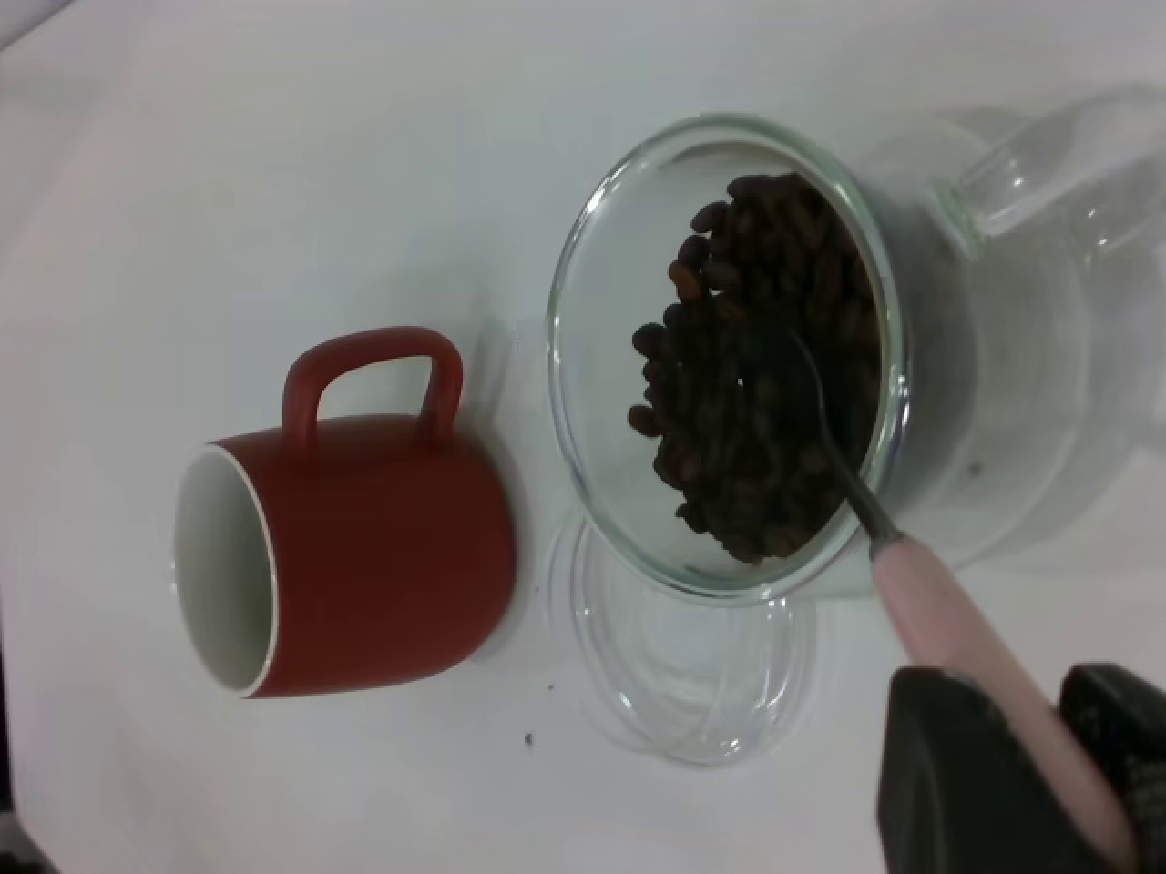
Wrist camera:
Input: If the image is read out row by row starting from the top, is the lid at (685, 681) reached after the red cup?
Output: Yes.
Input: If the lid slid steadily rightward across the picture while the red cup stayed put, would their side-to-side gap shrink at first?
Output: No.
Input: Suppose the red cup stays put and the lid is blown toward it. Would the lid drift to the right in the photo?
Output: No.
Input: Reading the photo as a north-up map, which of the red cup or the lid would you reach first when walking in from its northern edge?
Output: The red cup.
